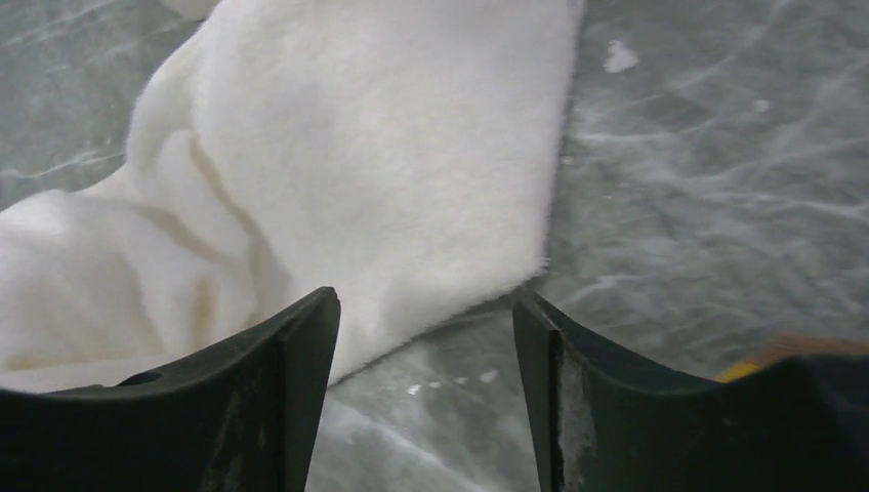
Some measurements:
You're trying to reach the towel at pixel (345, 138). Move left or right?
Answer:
Left.
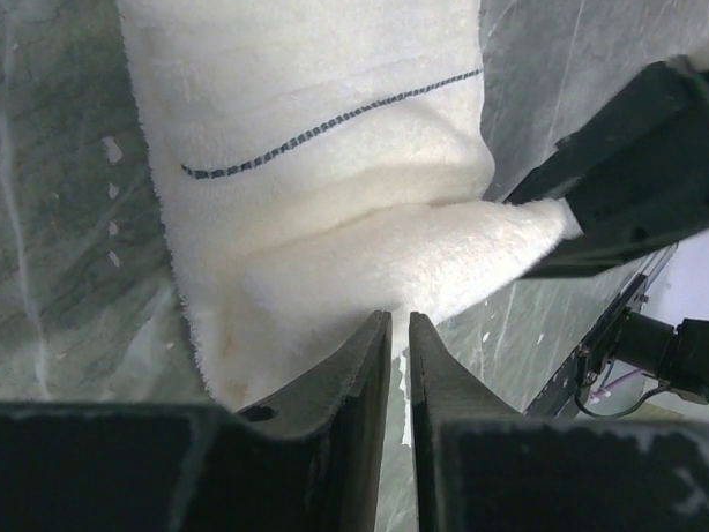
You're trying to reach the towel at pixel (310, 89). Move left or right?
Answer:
Left.
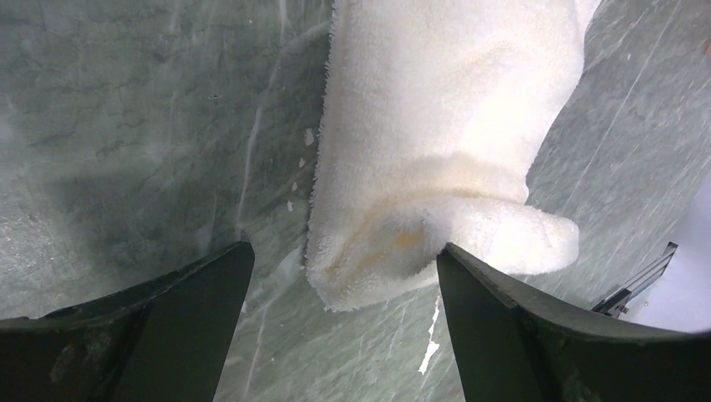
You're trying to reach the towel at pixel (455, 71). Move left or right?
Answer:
Right.
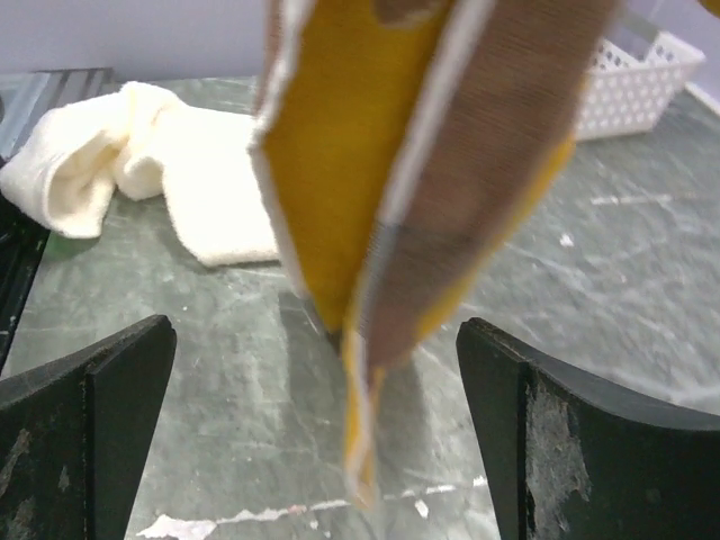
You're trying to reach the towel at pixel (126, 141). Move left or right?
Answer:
Left.
